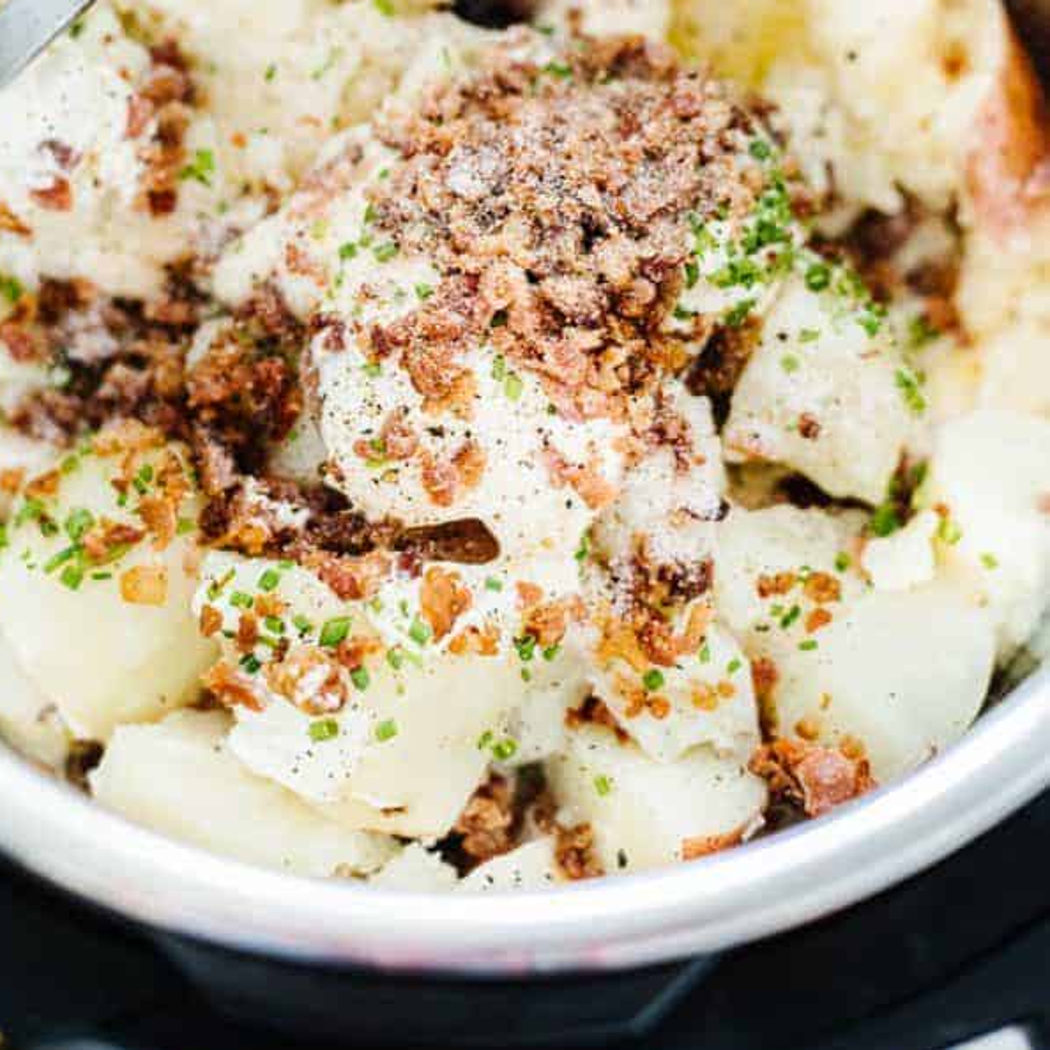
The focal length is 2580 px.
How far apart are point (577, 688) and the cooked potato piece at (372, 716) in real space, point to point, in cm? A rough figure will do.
Close to 4 cm.

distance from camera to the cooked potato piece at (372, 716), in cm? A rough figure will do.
39 cm from the camera.

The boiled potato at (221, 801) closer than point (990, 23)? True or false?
true

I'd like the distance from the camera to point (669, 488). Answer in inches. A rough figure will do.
16 in.

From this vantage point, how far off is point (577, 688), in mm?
Roughly 408 mm.

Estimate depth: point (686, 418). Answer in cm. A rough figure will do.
41 cm or so.

